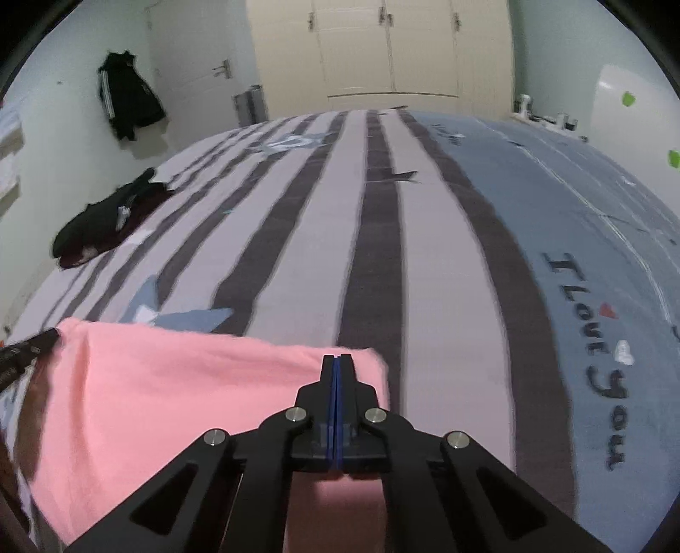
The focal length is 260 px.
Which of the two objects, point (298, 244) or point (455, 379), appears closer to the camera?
point (455, 379)

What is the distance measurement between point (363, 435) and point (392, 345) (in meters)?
0.076

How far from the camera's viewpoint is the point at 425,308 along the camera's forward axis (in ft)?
0.516

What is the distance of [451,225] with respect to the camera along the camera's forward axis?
21.5 centimetres

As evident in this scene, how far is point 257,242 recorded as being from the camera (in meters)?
0.235

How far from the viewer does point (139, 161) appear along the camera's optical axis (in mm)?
1554

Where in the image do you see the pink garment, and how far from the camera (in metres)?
(170, 404), 0.116 metres

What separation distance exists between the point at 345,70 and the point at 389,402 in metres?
1.647

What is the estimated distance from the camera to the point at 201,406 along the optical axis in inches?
4.55

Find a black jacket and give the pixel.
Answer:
(128, 102)

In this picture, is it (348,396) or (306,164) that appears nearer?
(348,396)

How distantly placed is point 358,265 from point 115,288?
283mm

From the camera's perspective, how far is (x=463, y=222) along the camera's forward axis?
0.218 metres

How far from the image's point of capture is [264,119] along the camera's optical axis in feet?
4.684

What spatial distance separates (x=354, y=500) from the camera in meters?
0.085

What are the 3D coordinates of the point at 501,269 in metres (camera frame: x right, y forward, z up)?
(0.120, 0.168, 0.018)

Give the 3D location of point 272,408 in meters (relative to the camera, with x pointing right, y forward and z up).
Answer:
(-0.032, 0.113, -0.054)

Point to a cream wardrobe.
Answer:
(383, 51)

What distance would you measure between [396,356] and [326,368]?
0.154 ft

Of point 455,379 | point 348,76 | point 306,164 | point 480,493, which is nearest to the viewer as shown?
point 480,493
